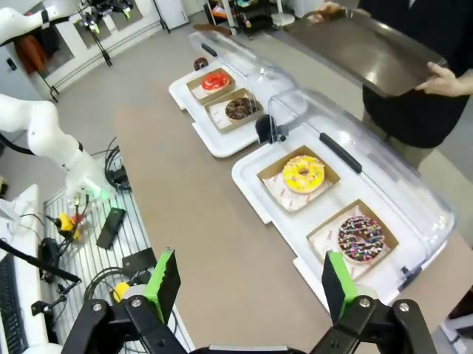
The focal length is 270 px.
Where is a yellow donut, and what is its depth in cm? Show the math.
Position in the image: (304, 172)
Edge pixels: (283, 174), (324, 174)
Span in the image = 324 - 283 = 41 px
Physical span ≈ 9.1 cm
Depth = focal length × physical span / span in the image = 270 × 9.1 / 41 = 59.9 cm
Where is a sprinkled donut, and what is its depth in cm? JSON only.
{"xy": [360, 234], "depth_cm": 46.9}
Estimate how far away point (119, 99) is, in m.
2.616
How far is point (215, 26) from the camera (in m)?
2.957
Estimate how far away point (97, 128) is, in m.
2.411
